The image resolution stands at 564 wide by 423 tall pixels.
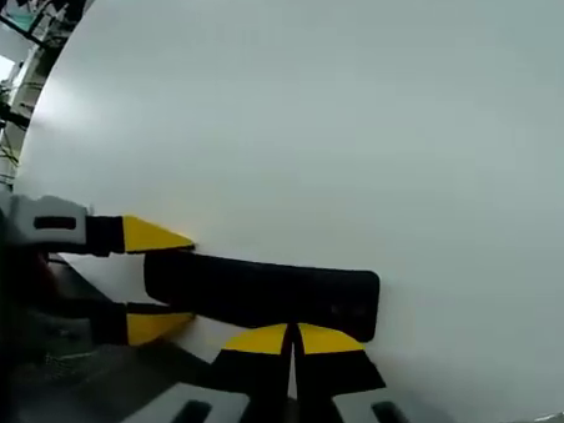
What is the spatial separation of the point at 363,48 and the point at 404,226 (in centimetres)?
11.6

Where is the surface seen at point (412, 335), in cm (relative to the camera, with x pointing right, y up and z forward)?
(6.7, -6.5, 11.4)

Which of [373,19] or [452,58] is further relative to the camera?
[373,19]

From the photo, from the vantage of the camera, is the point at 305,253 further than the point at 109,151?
No

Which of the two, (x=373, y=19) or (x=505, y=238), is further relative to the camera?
(x=373, y=19)

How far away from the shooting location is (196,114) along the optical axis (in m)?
0.181

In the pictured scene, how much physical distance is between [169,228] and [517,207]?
22.1 cm

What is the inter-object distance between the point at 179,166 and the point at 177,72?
3.71 inches

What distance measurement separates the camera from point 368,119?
5.35 inches

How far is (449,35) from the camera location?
12.1cm

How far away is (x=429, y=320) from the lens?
0.367ft

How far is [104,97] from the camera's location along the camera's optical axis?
248 millimetres

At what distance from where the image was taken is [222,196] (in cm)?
16.3

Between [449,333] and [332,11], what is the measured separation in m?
0.226

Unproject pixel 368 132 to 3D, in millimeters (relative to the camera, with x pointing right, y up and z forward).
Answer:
(48, 43, 135)

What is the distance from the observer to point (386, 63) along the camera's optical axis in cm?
13.5

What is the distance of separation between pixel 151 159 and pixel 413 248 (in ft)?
0.646

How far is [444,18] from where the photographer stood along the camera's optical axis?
122 millimetres

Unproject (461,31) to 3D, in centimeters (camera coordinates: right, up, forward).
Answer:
(12.2, 12.5, 11.8)

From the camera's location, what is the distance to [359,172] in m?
0.135

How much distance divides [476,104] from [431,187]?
62 millimetres

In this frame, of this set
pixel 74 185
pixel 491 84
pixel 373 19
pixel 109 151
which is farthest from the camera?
pixel 74 185

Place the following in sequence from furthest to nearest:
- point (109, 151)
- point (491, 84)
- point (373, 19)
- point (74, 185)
point (74, 185) → point (109, 151) → point (373, 19) → point (491, 84)
